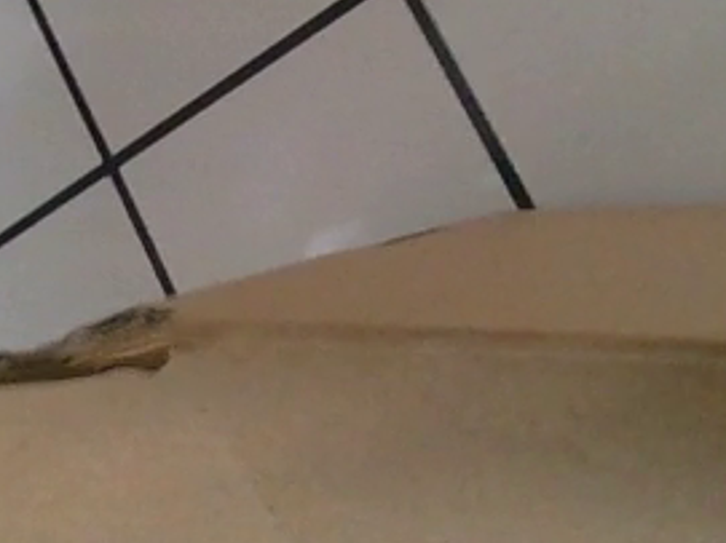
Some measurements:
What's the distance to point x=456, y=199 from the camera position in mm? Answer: The camera is 254 mm from point x=456, y=199.
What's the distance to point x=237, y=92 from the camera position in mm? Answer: The camera is 274 mm from point x=237, y=92.
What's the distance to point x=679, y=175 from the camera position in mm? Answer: The camera is 234 mm from point x=679, y=175.
